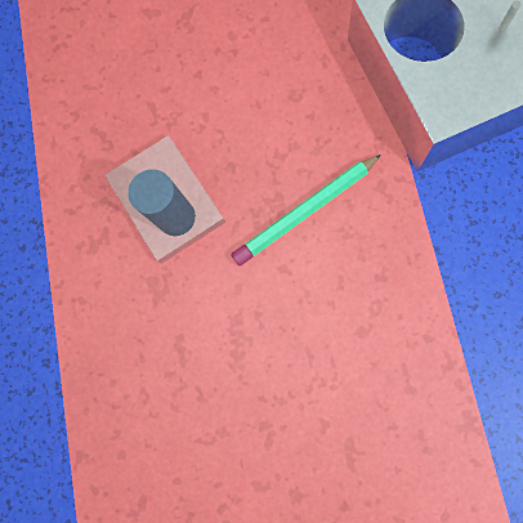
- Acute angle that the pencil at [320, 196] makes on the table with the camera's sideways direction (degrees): 36
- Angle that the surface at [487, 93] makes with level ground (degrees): 0
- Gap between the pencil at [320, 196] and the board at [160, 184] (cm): 2
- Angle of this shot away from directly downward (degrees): 12
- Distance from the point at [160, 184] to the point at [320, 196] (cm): 10
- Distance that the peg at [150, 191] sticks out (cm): 5
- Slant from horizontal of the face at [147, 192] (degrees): 0
